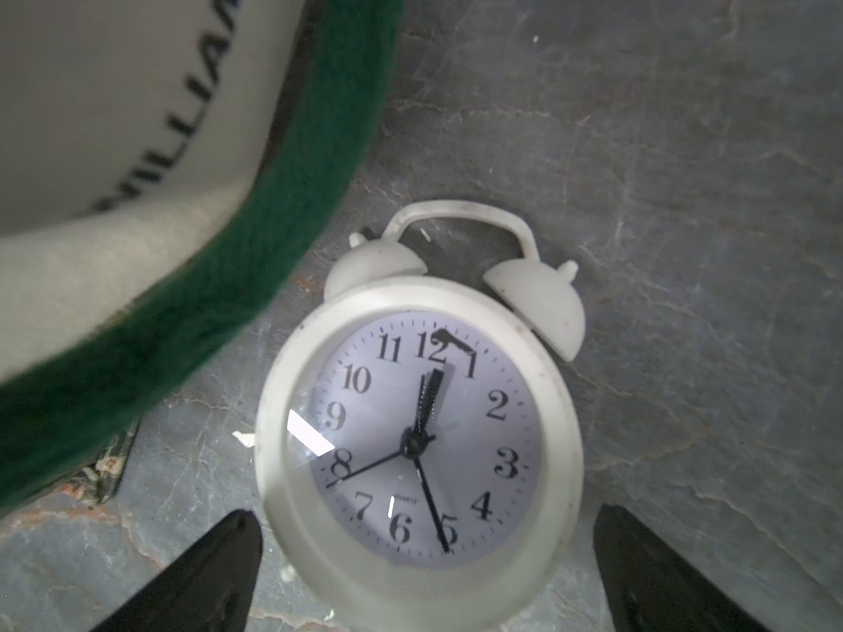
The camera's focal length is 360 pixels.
so is the thin white carrying handle more than 0.19 m from the fingertips in a straight line or what? Yes or no?
Answer: no
If the thin white carrying handle were slid to the alarm clock, which way would it move in the image, down or up?
Answer: down
